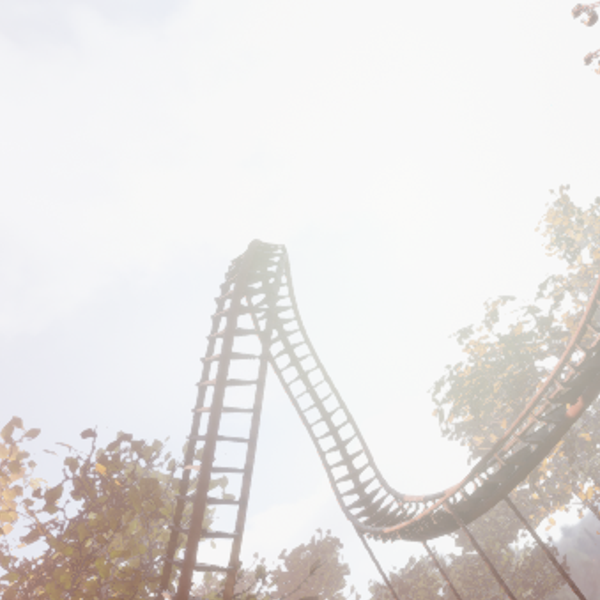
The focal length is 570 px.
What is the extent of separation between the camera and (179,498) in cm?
2007

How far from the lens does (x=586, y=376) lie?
1532 cm

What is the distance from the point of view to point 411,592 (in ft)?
262

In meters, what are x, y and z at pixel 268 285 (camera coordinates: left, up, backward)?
(1.35, 0.98, -29.58)

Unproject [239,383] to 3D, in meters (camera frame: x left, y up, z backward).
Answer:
(1.78, -2.55, -20.34)

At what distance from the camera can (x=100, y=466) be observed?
22.5 m

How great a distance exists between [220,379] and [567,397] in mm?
11039

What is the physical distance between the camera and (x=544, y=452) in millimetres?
16749

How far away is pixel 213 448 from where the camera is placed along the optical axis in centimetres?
1958

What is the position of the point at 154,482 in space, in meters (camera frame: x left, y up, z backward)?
(4.98, -6.38, -23.54)

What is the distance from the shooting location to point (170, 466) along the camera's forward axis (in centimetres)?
2424

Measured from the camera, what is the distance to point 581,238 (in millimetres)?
62451

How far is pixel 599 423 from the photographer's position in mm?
73353
